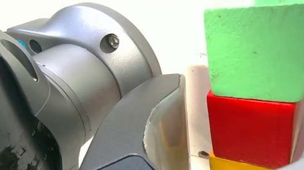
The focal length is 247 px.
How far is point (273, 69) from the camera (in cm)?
10.0
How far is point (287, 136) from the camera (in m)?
0.112
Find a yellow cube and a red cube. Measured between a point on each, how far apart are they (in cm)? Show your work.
Yellow cube: pixel (238, 166), depth ≈ 13.2 cm
Red cube: pixel (251, 127), depth ≈ 11.7 cm
Gap across the image ≈ 2.3 cm
Depth gap = 13.2 - 11.7 = 1.5 cm
Straight-line distance = √(gap across the image² + depth gap²) = √(2.3² + 1.5²) = 2.7 cm
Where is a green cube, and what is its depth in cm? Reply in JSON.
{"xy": [260, 45], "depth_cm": 9.7}
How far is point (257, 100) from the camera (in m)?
0.110
